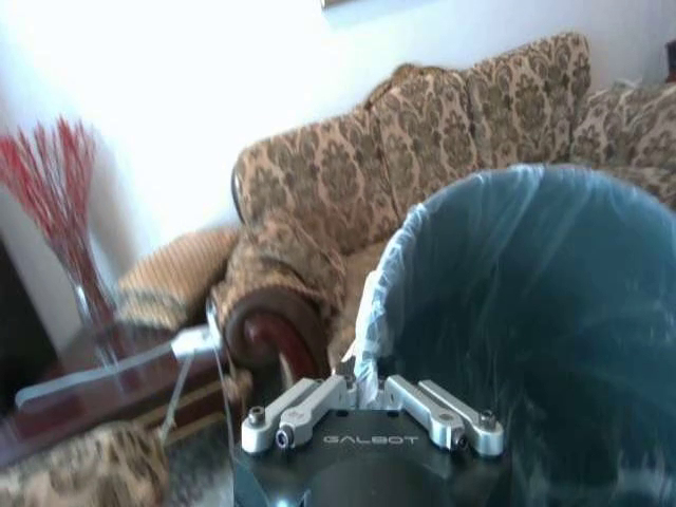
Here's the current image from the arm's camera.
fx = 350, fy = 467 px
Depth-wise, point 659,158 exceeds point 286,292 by 35 cm.
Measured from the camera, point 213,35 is 175 cm away.
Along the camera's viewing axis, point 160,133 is 178 cm out.
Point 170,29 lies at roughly 170 cm from the camera.
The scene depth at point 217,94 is 181 cm.
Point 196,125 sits 181 cm from the camera.
